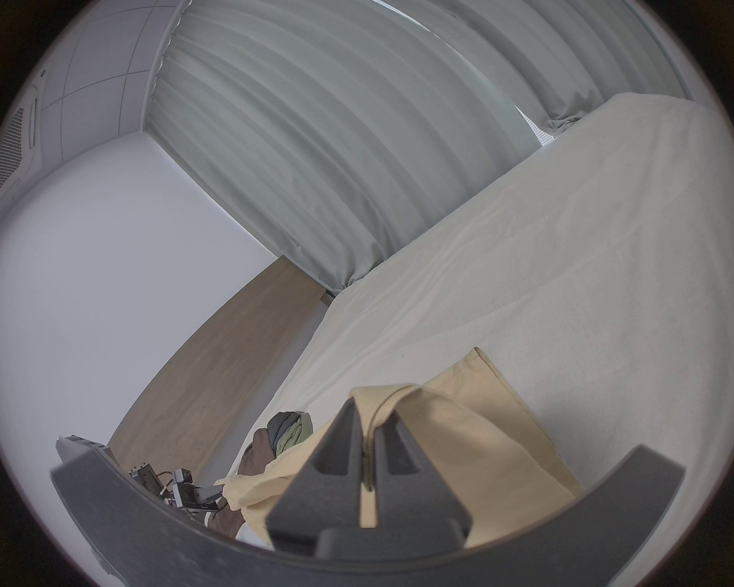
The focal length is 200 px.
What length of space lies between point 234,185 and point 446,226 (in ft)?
4.316

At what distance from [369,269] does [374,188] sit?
457mm

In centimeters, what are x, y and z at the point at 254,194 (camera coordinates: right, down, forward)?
(-70.5, -62.8, 106.6)

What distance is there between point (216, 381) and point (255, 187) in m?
1.108

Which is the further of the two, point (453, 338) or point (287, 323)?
point (287, 323)

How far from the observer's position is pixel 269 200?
108.3 cm

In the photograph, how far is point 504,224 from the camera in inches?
16.13

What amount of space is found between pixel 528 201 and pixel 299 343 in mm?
1168

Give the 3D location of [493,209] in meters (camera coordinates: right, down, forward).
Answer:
(0.389, -0.259, 0.510)

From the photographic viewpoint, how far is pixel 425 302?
454mm

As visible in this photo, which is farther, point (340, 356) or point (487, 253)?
point (340, 356)

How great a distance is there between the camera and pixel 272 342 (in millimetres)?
985

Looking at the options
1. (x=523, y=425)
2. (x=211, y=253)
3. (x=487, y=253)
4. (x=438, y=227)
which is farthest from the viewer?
(x=211, y=253)

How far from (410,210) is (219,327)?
3.664ft

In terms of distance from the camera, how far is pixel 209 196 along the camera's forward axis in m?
1.140

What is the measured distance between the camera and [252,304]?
3.327 feet

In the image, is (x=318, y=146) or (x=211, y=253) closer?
(x=318, y=146)

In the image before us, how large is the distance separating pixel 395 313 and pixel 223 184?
4.650ft

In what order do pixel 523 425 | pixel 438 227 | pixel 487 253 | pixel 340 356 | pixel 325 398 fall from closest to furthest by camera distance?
pixel 523 425 < pixel 487 253 < pixel 325 398 < pixel 340 356 < pixel 438 227

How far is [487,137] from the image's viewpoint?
23.29 inches

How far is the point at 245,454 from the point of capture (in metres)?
0.424

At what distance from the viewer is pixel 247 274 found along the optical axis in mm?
1126

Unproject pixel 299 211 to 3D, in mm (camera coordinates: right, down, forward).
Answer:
(-393, -489, 1090)
